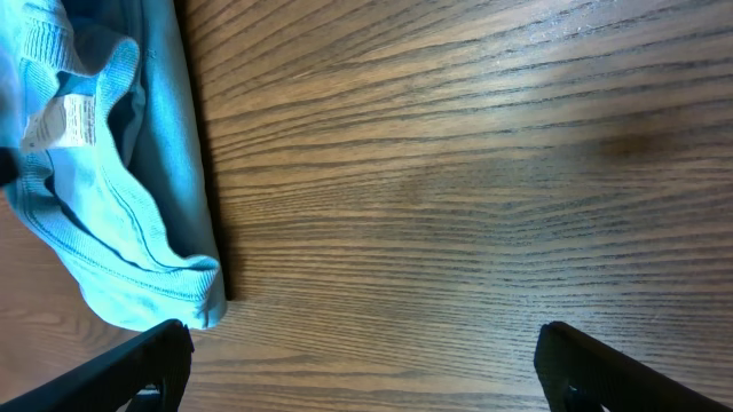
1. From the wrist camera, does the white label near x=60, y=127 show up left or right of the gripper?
Looks like left.
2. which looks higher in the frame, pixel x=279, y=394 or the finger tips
The finger tips are higher in the frame.
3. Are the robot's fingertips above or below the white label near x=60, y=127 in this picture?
In the picture, the robot's fingertips are below the white label near x=60, y=127.
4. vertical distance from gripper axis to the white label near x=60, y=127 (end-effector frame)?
Should be 2.9cm up.
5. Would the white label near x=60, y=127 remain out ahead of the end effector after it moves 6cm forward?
yes
